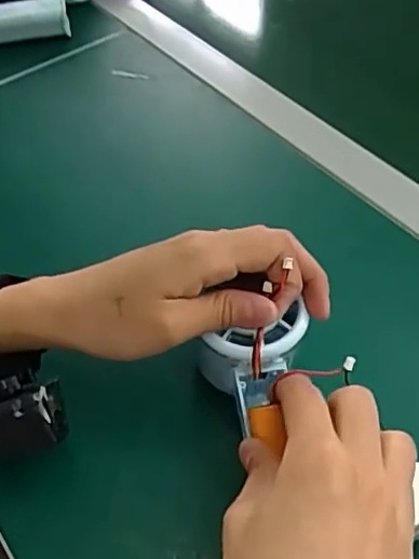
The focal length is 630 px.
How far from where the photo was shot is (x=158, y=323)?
276 millimetres

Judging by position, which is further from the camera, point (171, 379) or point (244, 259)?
point (171, 379)

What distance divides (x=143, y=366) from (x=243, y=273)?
4.11 inches

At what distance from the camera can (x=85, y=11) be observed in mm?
587

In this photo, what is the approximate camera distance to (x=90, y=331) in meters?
0.283

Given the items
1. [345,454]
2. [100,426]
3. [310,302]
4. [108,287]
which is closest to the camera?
[345,454]

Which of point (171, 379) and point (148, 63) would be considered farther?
point (148, 63)

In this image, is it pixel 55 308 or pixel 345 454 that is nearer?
pixel 345 454

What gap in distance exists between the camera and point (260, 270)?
0.954 feet

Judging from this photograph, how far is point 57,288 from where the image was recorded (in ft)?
0.942

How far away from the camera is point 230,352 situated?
0.985ft

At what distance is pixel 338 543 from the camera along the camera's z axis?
20.9cm

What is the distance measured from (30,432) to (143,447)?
0.236 ft

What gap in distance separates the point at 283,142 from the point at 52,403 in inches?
10.89

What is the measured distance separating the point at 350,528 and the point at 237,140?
1.159 feet

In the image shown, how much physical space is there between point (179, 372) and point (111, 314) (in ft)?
0.308

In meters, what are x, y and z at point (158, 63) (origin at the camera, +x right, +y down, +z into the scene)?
(-0.045, -0.189, 0.540)

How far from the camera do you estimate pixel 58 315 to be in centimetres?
28.3

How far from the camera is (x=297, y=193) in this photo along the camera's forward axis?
48.1 cm

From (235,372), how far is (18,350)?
0.342 feet

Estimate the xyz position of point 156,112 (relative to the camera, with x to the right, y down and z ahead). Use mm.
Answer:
(-46, -143, 532)

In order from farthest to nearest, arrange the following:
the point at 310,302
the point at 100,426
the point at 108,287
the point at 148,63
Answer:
the point at 148,63, the point at 100,426, the point at 310,302, the point at 108,287

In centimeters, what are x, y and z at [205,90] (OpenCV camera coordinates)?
(-0.3, -15.8, 51.9)
